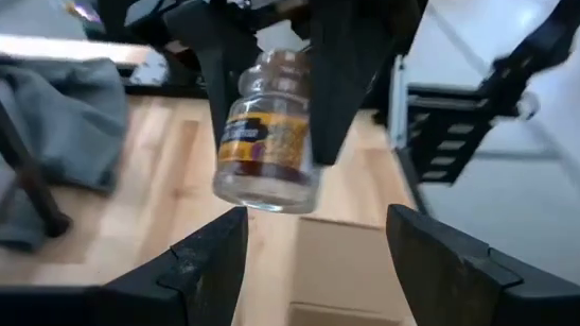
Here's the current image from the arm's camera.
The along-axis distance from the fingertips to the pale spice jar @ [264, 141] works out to 2.1 cm.
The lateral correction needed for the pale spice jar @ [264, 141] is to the left.
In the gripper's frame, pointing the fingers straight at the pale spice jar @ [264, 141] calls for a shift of 1.9 cm to the left and 2.0 cm up.
